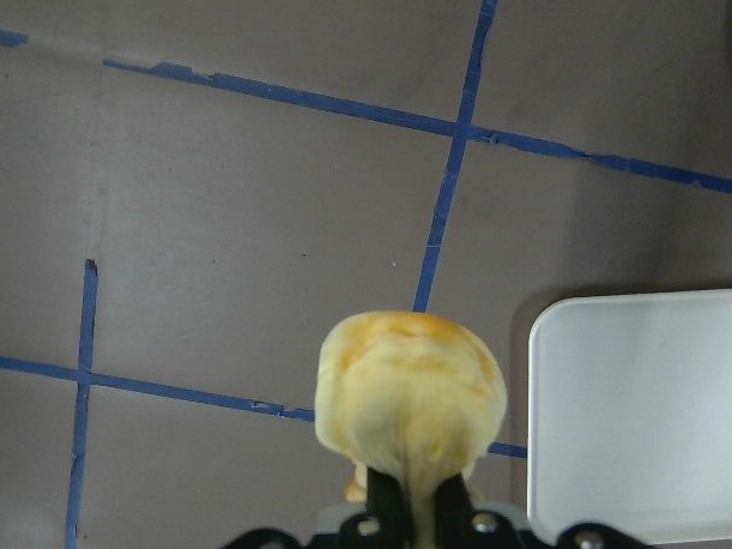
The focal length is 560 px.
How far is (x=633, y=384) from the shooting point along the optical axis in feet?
1.420

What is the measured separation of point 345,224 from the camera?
40.4 centimetres

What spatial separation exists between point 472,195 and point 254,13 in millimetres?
192

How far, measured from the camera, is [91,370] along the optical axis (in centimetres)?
43.2

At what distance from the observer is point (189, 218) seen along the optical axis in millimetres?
402

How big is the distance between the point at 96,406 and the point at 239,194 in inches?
8.12

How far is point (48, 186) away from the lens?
1.296ft

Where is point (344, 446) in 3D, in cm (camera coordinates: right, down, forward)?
(-0.6, 4.7, 15.1)

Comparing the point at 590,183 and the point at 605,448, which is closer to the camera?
the point at 590,183

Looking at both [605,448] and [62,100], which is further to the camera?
[605,448]

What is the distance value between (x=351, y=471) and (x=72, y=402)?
0.747 ft

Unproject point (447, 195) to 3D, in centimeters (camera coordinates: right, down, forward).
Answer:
(5.8, -5.6, 39.9)

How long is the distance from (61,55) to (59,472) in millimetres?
322

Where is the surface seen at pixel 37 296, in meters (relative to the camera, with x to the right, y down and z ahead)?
(-0.245, 0.017, 0.416)

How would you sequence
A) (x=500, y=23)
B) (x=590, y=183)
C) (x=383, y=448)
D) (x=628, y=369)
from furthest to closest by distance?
(x=628, y=369), (x=590, y=183), (x=500, y=23), (x=383, y=448)

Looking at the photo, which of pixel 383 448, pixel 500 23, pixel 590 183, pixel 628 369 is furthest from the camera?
pixel 628 369

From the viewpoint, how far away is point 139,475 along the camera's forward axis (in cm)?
45.4

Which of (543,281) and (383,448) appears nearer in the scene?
(383,448)

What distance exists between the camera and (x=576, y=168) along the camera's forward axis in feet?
1.295

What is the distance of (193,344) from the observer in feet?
1.399

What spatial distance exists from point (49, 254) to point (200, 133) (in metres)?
0.145

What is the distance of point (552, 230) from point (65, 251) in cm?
35.6

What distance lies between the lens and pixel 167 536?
0.468 metres
